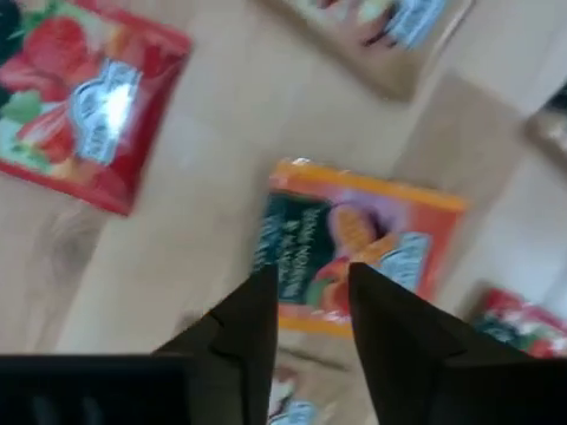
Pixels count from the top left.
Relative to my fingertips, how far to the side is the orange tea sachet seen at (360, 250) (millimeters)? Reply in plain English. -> In the left-right direction, the orange tea sachet seen at (360, 250) is displaced from the claw by 21 millimeters right.
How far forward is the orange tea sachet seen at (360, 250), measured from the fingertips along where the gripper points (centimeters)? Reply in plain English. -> The gripper's remaining advance to be level with the orange tea sachet seen at (360, 250) is 4.0 centimeters.
